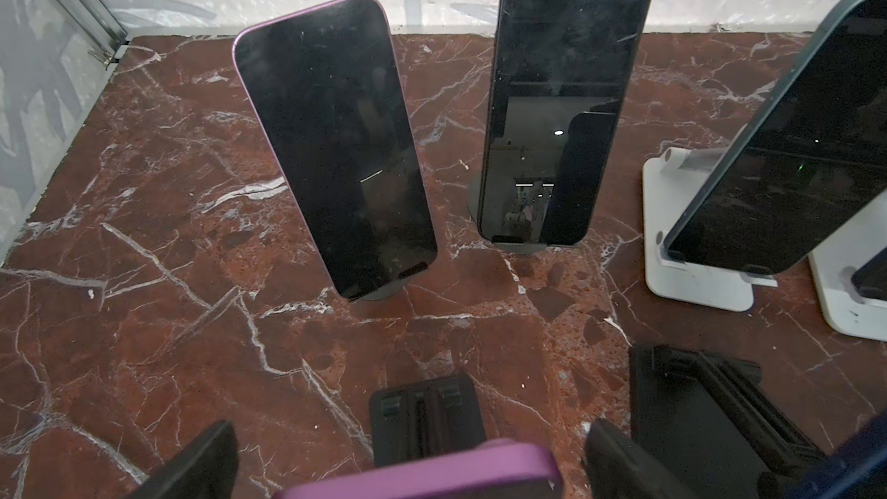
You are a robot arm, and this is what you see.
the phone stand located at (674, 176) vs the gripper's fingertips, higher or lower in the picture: higher
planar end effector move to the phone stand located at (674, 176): right by 204 mm / up by 5 mm
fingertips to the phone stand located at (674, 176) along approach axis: 203 mm
